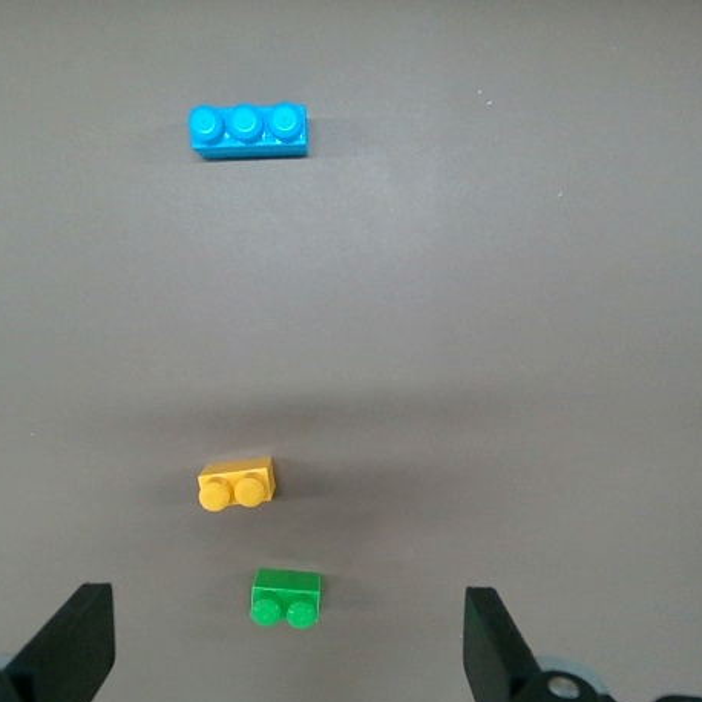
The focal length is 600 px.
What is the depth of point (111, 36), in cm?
50.1
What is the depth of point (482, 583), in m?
0.582
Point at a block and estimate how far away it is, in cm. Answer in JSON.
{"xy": [244, 131], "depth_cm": 46.3}
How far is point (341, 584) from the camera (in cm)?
58.2
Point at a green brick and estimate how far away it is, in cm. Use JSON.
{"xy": [282, 593], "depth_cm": 54.0}
